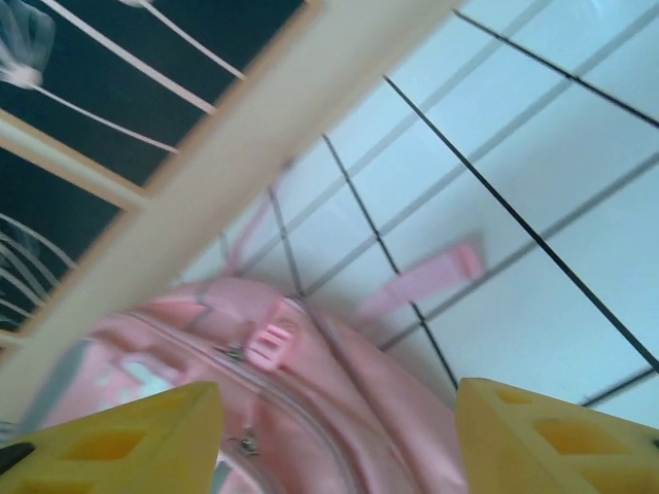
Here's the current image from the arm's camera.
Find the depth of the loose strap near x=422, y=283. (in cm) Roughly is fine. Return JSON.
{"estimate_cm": 32}

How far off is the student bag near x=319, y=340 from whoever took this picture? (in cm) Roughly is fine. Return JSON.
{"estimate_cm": 28}

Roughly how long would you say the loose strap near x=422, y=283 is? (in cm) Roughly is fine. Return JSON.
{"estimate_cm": 12}

